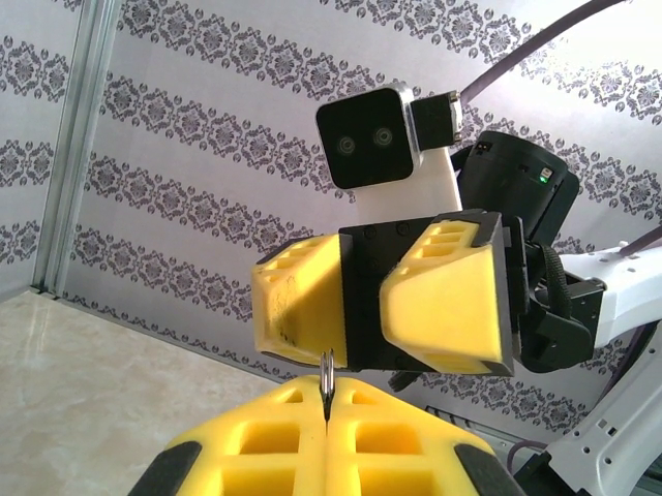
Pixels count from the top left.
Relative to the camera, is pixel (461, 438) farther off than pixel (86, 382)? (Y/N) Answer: N
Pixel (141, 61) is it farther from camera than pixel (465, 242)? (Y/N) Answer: Y
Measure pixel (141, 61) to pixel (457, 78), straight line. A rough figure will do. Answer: 50 centimetres
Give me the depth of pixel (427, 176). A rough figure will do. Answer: 19 centimetres
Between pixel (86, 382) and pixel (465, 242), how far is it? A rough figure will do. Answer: 54 centimetres
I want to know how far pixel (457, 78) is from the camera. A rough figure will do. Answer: 62 centimetres
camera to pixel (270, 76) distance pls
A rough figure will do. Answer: 64 centimetres
